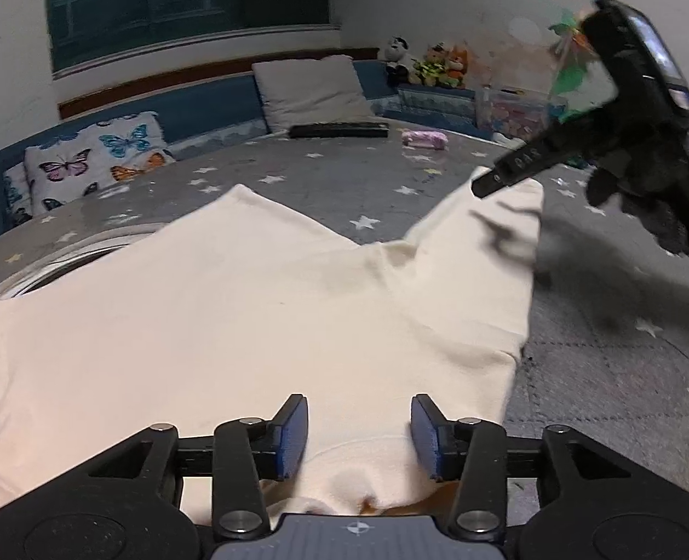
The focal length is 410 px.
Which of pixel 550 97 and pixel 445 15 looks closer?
pixel 550 97

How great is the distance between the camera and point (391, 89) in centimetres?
230.9

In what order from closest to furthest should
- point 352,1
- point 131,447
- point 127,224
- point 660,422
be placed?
point 131,447
point 660,422
point 127,224
point 352,1

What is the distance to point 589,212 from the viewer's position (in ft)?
1.189

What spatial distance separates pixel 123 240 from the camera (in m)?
0.355

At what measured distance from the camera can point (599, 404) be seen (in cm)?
16.9

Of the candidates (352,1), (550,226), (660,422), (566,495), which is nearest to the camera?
(566,495)

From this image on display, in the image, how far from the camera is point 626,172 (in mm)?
211

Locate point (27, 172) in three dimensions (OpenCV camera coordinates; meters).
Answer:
(-1.238, -0.439, 1.191)

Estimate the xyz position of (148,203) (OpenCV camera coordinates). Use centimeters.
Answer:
(-23.0, -9.2, 43.2)

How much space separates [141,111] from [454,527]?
1891mm

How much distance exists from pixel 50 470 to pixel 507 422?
22.6 cm

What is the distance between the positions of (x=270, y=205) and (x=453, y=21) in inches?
90.21

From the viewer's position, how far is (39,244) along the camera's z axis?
0.373m

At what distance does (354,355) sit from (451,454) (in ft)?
0.375

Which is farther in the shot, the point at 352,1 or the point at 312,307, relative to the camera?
the point at 352,1

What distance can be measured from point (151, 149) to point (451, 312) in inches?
60.08

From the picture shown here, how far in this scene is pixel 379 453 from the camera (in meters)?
0.143

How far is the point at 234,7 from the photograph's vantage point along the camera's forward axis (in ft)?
7.500

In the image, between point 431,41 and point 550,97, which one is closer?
point 550,97

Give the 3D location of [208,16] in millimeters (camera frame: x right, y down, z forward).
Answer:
(-920, -1771, 2200)

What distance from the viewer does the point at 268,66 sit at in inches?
72.07

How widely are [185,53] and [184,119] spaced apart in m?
0.797
